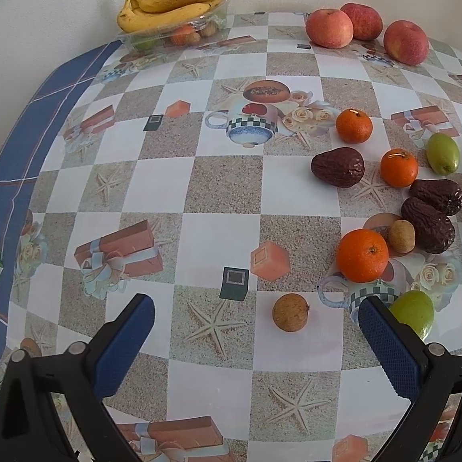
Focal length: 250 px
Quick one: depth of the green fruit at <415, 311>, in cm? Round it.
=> 13
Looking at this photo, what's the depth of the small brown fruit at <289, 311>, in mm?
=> 145
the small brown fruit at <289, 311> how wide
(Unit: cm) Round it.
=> 2
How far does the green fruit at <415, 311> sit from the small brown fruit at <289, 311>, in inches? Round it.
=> 3
